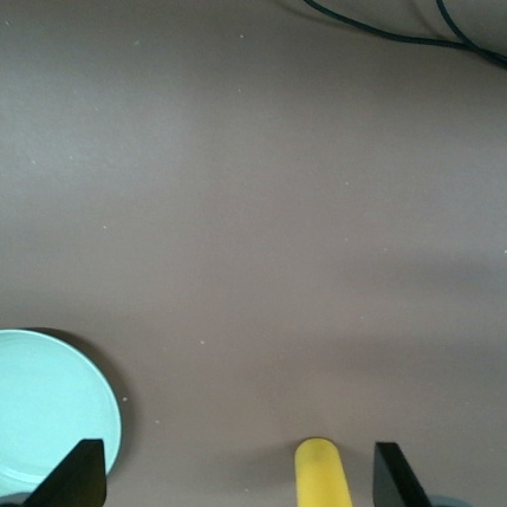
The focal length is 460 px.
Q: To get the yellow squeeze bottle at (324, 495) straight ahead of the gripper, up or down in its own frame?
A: down
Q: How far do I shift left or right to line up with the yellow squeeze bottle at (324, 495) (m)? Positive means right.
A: +0.056
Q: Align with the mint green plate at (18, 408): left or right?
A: left
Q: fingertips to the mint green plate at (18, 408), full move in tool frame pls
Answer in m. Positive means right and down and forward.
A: [-0.258, +0.107, +0.310]
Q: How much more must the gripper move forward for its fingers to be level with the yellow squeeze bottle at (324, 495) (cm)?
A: 21.6
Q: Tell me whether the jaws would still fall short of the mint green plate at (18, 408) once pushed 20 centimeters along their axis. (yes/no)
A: Yes
